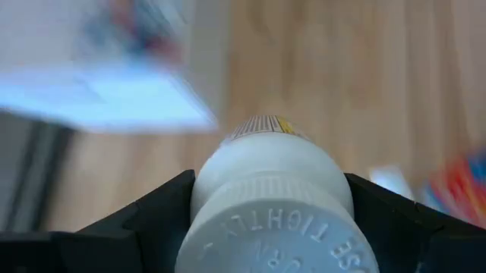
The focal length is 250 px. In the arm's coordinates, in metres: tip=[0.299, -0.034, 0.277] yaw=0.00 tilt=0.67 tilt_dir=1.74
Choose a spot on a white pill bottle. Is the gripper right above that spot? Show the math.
White pill bottle: pixel (274, 224)
Where the gripper would land: (277, 207)
Gap right in the picture ≈ 0.004 m
Gap up in the picture ≈ -0.018 m
Picture right, in the arm's axes = (cos(yaw), sin(yaw)) = (cos(0.00), sin(0.00)) = (1.000, 0.000)
Picture up, in the arm's axes = (-sin(yaw), cos(yaw)) = (0.000, 1.000)
Move = gap right × picture right + gap up × picture up = 0.004 × (1.000, 0.000) + (-0.018) × (0.000, 1.000) = (0.004, -0.018) m
Target = tip + move = (0.299, -0.034) + (0.004, -0.018) = (0.303, -0.052) m
Length of the move = √(0.004² + (-0.018)²) = 0.018 m
Lined up (within 0.02 m)? 0.018 < 0.02, so yes
